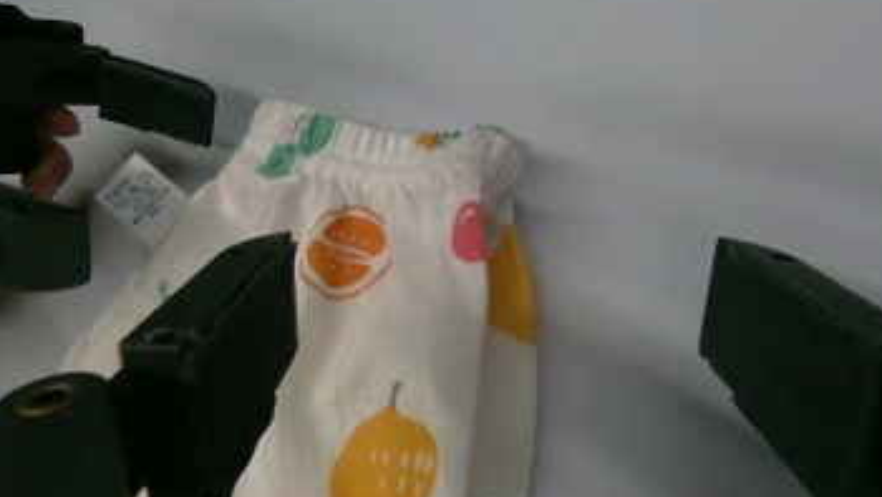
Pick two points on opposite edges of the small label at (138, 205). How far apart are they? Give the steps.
Real size ≈ 2.1 cm
Edge pixels: (123, 223), (163, 177)
Size in the image = √((163 - 123)² + (223 - 177)²) = 61 px
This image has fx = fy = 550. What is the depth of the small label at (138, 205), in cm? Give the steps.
Depth = focal length · real size / size in the image = 550 · 2.1 / 61 = 18.9 cm
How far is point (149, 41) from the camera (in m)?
0.299
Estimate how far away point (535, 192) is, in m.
0.159
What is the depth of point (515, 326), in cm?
13.6
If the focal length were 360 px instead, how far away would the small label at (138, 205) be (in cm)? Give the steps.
Depth = focal length · real size / size in the image = 360 · 2.1 / 61 = 12.4 cm
